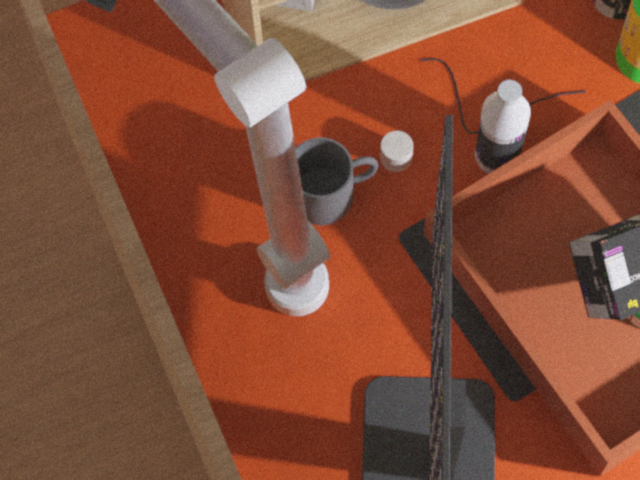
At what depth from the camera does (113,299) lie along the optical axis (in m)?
3.189

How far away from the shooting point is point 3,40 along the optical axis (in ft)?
11.161

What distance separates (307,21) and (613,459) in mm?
762

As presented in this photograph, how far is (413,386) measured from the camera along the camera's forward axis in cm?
212.9

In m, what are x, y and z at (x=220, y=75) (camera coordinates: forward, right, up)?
(1.658, -0.101, 0.167)

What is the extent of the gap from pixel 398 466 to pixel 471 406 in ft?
0.407

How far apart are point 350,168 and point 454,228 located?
6.66 inches

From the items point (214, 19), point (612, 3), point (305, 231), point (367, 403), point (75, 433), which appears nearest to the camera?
point (214, 19)

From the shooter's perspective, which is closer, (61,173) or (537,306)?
(537,306)

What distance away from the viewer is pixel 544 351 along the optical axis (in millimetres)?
2148

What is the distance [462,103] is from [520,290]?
0.945ft

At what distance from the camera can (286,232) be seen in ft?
6.425

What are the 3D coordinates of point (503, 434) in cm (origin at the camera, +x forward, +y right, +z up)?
(211.3, 23.8, -25.2)

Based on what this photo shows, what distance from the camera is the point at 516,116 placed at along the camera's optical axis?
2099 millimetres

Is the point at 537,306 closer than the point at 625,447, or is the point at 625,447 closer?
the point at 625,447

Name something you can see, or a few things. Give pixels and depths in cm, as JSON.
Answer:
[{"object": "mug", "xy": [328, 178], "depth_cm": 224.5}]

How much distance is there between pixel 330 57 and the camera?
7.569 feet

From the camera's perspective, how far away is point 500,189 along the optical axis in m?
2.207
